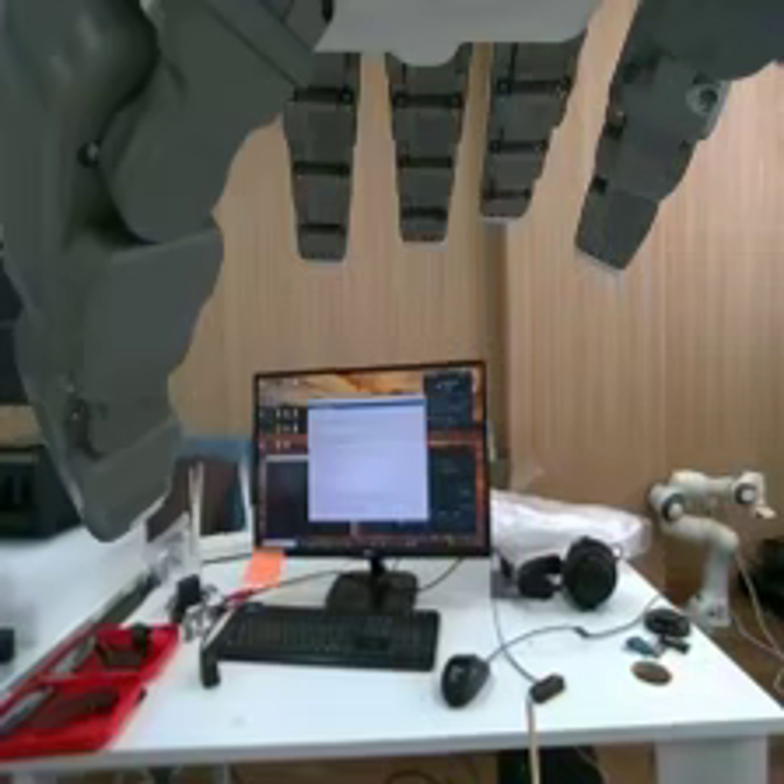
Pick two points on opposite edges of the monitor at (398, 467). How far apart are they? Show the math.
Real span ≈ 51.0 cm
Endpoints: (258, 472), (485, 465)
Span in pixels = √((485 − 258)² + (472 − 465)²) = 227 px
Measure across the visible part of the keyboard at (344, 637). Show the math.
Real span ≈ 42.1 cm
Endpoints: (223, 630), (436, 643)
Span in pixels = √((436 − 223)² + (643 − 630)²) = 213 px
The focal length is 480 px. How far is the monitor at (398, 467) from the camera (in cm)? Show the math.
Distance = focal length × real span / span in pixels = 480 × 51.0 / 227 = 107.8 cm
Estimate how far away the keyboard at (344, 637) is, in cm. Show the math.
Distance = focal length × real span / span in pixels = 480 × 42.1 / 213 = 94.9 cm
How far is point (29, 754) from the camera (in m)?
0.683
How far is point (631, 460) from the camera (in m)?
2.477
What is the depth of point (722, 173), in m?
2.489
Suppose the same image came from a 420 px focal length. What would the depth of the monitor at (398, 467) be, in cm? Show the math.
Distance = focal length × real span / span in pixels = 420 × 51.0 / 227 = 94.4 cm
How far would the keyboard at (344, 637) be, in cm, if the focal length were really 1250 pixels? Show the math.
Distance = focal length × real span / span in pixels = 1250 × 42.1 / 213 = 247.1 cm
